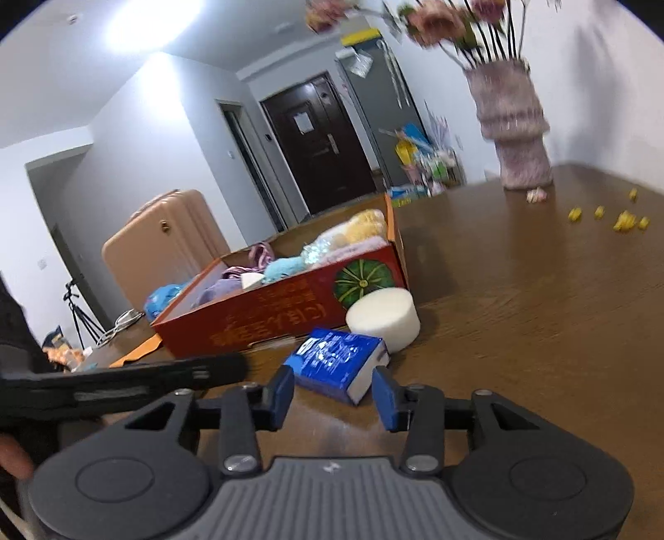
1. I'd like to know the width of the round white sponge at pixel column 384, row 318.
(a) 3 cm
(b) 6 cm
(b)
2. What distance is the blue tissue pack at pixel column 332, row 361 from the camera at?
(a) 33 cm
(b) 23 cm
(b)
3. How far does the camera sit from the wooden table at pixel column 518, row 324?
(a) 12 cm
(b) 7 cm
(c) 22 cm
(c)
